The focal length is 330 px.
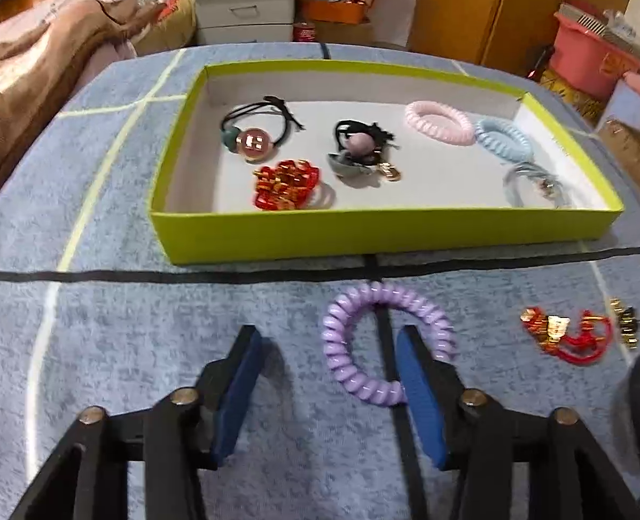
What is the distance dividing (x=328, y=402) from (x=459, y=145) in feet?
0.62

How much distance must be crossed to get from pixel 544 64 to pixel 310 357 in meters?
1.17

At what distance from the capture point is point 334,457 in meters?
0.10

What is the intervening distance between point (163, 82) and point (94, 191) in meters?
0.14

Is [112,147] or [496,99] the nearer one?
[112,147]

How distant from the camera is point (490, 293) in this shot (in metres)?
0.14

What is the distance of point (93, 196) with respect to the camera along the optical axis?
0.16m

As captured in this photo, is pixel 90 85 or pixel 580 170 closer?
pixel 580 170

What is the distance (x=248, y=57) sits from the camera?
0.883 feet

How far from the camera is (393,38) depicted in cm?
143.2

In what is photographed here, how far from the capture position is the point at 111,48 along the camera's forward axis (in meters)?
0.52

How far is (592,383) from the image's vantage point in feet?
0.38

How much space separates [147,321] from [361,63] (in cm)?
21.4

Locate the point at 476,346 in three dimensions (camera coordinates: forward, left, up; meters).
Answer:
(0.126, -0.067, -0.037)

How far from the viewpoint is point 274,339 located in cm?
12.3

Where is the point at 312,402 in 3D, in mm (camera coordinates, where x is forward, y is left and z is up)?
(111, 3, -51)

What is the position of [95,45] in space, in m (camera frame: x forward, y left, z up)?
(0.446, 0.466, 0.431)

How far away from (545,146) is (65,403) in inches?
13.88

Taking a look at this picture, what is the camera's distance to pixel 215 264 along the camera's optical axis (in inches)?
5.49

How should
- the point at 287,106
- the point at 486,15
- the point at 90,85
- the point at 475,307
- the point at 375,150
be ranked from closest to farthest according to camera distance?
the point at 475,307
the point at 375,150
the point at 287,106
the point at 90,85
the point at 486,15

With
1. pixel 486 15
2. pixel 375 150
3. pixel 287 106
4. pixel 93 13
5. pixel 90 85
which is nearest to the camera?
pixel 375 150

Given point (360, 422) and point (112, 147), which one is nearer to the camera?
point (360, 422)

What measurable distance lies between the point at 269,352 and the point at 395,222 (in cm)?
7.1
